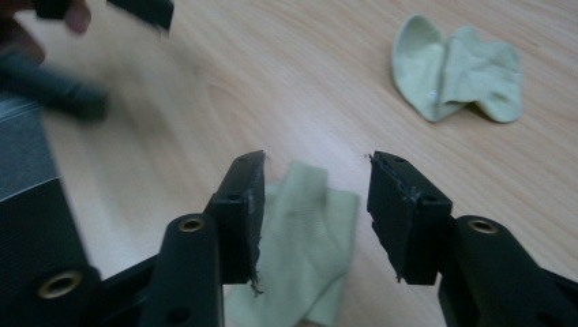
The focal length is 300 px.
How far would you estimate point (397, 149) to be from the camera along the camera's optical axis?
220 millimetres

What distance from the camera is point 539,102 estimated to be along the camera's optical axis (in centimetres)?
24.5

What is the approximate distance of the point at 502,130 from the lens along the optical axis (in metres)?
0.229

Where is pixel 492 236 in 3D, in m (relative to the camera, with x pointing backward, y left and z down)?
(-0.067, -0.047, 0.017)

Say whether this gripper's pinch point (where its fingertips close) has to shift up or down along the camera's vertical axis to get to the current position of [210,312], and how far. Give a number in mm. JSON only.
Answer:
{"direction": "down", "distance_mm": 16}

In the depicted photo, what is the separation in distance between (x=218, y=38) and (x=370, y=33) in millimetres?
147

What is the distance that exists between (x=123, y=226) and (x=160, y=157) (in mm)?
53

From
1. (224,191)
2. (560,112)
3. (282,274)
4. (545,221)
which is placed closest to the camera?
(224,191)

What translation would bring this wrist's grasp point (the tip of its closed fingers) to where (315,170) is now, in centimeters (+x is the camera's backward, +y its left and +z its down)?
(-9.4, -1.0, -0.4)

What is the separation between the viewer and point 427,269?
80 millimetres

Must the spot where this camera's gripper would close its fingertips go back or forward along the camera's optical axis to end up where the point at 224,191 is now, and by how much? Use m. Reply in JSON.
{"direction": "back", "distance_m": 0.035}

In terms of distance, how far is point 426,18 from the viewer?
0.247 m

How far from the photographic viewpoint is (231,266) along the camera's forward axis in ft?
0.254

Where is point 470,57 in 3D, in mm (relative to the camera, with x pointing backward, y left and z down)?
(-247, -154, -90)

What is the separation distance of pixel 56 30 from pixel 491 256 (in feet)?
1.221

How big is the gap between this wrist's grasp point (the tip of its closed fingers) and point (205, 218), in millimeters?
50

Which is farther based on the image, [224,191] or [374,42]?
[374,42]

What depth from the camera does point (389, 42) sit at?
11.12 inches

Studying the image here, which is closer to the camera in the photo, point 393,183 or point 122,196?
point 393,183

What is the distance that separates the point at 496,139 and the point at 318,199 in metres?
0.149

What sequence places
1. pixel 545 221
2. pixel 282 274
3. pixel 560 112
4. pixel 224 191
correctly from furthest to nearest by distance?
pixel 560 112 > pixel 545 221 > pixel 282 274 > pixel 224 191

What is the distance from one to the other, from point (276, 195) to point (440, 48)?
0.206 m

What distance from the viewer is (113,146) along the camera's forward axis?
216 mm

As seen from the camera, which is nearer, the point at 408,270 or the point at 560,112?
the point at 408,270

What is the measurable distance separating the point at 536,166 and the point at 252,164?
224 millimetres

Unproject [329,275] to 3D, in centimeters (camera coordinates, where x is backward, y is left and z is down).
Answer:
(-16.9, -2.4, 6.4)

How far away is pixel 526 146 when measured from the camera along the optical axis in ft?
0.727
